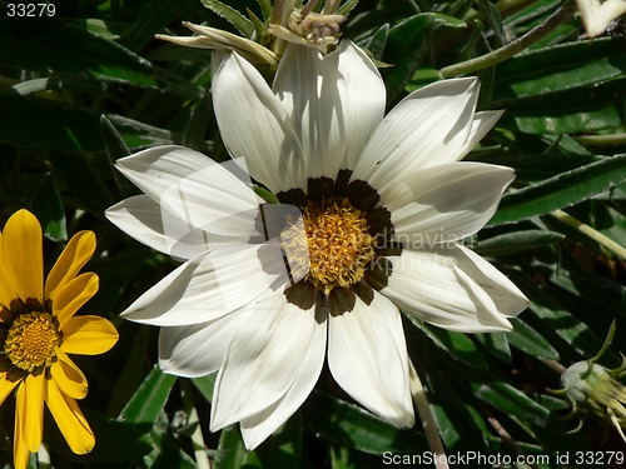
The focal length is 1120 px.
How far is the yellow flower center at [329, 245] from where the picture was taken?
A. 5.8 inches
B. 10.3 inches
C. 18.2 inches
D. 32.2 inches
B
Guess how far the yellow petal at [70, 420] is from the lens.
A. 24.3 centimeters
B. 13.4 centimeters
A
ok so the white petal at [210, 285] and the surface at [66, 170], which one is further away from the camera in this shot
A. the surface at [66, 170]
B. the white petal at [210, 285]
A
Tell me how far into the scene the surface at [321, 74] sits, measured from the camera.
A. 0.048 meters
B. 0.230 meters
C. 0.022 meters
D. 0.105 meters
B
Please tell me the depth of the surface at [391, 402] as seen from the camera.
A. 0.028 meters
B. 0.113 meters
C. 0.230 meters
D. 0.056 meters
C
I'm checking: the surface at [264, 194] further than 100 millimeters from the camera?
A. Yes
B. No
A
